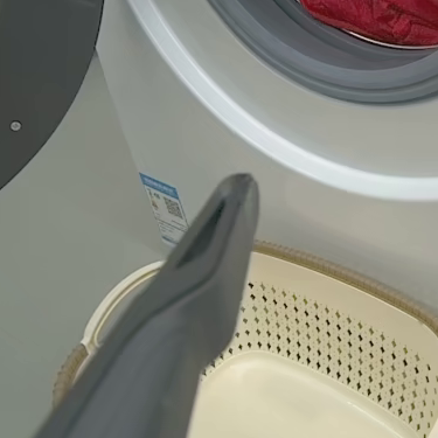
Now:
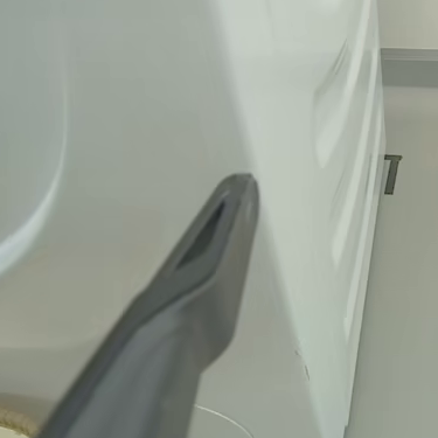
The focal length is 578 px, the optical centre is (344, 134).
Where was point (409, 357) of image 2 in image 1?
out of view
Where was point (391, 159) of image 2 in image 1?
out of view
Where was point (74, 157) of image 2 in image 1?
out of view
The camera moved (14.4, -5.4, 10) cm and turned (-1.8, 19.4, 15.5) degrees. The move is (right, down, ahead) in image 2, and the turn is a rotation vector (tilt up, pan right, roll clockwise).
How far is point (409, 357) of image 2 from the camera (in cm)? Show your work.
Same point in image 1: out of view, so can't triangulate
Depth by eye ≈ 52.0 cm
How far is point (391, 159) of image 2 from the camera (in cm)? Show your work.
Same point in image 1: out of view, so can't triangulate
Depth by eye ≈ 75.2 cm
